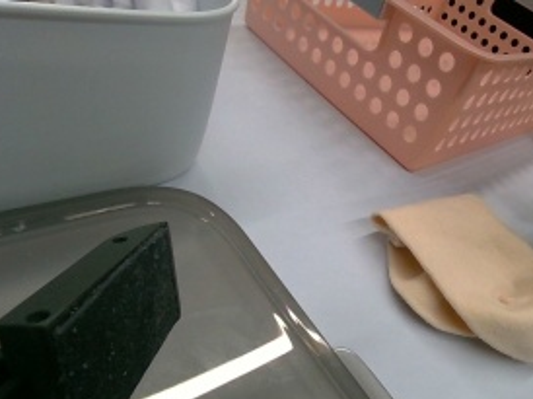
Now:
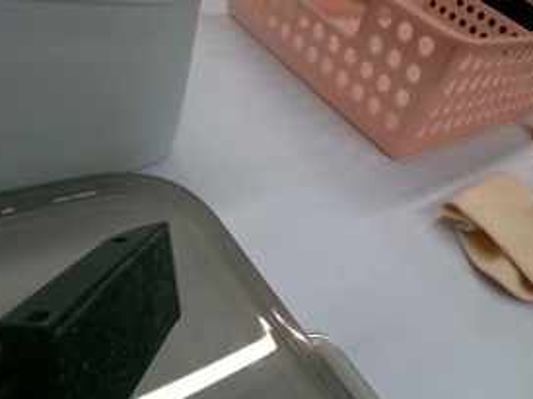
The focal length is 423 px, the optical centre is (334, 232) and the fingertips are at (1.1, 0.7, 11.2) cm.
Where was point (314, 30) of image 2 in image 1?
[332, 43]
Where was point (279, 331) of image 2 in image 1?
[296, 332]
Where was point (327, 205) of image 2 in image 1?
[346, 217]
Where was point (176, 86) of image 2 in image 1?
[204, 102]
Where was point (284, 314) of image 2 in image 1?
[302, 316]
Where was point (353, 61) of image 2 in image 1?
[371, 75]
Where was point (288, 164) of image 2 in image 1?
[308, 176]
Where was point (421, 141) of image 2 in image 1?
[438, 154]
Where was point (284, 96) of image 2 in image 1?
[302, 108]
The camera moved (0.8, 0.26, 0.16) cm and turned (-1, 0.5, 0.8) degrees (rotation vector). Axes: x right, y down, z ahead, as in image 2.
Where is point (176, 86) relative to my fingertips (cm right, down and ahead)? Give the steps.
Match in image 1: (204, 102)
Lens distortion: small
With the camera's turn undone = (204, 102) rotated by (1, -0.5, -0.8) degrees = (197, 95)
Shift in x = 197 − 176 = 21 px
Pixels from centre = 197 − 334 = -137 px
Depth = (focal length × move right − pixels from centre × move ahead) ÷ shift = (423 × 0.8 − (-137) × 0.16) ÷ 21 = (338.4 − (-21.92)) ÷ 21 = 360.32 ÷ 21 = 17.2 cm
Right of the camera = (x − centre x) × depth ÷ focal length = (176 − 334) × 17.2 ÷ 423 = -6.4 cm
Down from the camera = (y − centre y) × depth ÷ focal length = (86 − 232) × 17.2 ÷ 423 = -5.9 cm
From the fingertips = (right, down, depth) − fingertips = (-6.4, -5.9, 17.2) − (1.1, 0.7, 11.2) = (-7.5, -6.6, 6.0) cm
Between the fingers? no
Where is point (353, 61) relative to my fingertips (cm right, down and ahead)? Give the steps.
Match in image 1: (371, 75)
Lens distortion: small, but the parallax is too slight for a reliable depth
Estimated depth ≈ 25.7 cm
Right of the camera = (x − centre x) × depth ÷ focal length = (353 − 334) × 25.7 ÷ 423 = 1.2 cm
Down from the camera = (y − centre y) × depth ÷ focal length = (61 − 232) × 25.7 ÷ 423 = -10.4 cm
From the fingertips = (right, down, depth) − fingertips = (1.2, -10.4, 25.7) − (1.1, 0.7, 11.2) = (0.1, -11.1, 14.5) cm
Between the fingers? no
